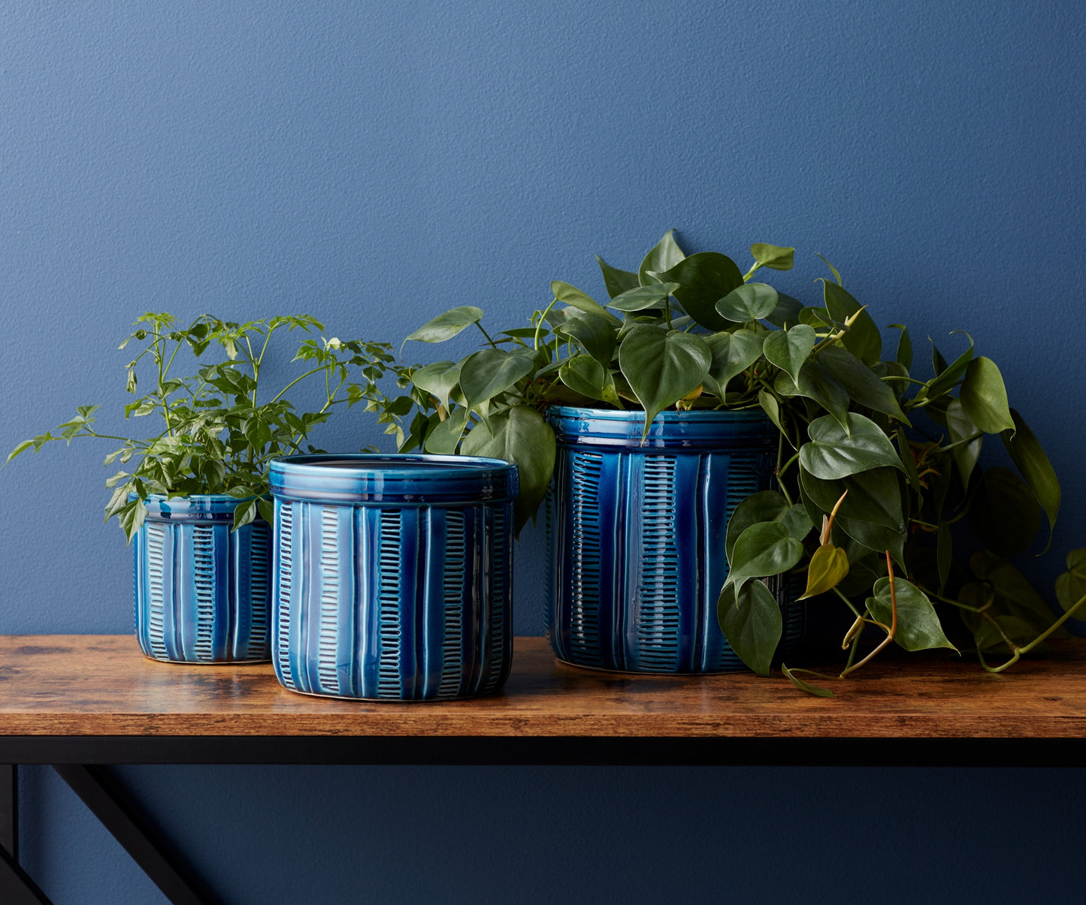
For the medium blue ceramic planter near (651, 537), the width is 179 millimetres.
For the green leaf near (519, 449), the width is 62 millimetres.
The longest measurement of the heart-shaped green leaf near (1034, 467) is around 98 millimetres.
